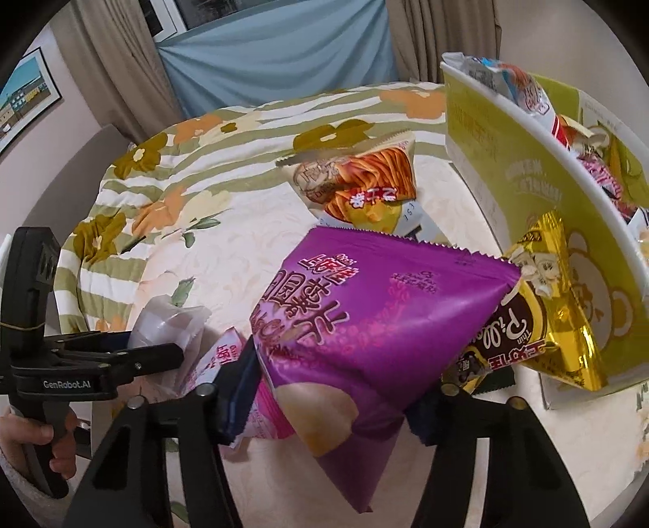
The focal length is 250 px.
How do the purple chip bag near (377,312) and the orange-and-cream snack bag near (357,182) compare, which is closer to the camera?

purple chip bag

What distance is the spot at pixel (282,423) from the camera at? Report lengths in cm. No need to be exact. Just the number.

13

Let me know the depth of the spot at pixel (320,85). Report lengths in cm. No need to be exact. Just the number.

108

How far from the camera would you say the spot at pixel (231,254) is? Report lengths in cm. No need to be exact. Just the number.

25

